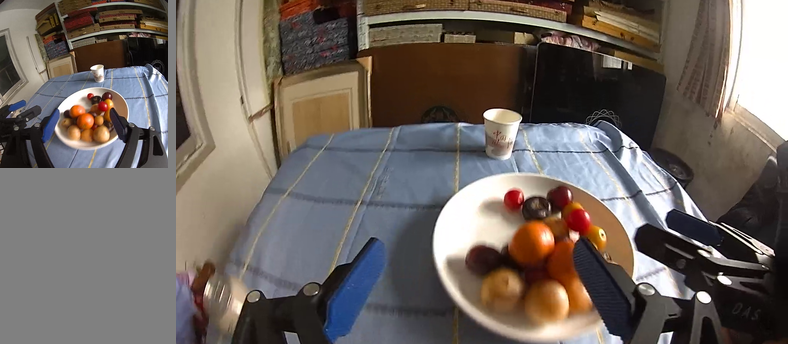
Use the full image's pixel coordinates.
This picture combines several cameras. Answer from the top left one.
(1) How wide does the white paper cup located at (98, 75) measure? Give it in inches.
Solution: Best guess: 2.5 inches.
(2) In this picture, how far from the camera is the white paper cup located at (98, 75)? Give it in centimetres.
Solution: The camera is 41.9 centimetres from the white paper cup located at (98, 75).
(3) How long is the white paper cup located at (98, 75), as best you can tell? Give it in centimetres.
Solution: Around 10.4 centimetres, longest side.
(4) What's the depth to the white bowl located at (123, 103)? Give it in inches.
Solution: I'd say 9.6 inches.
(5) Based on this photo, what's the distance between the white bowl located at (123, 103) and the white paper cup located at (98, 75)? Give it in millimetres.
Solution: Estimated: 221 millimetres.
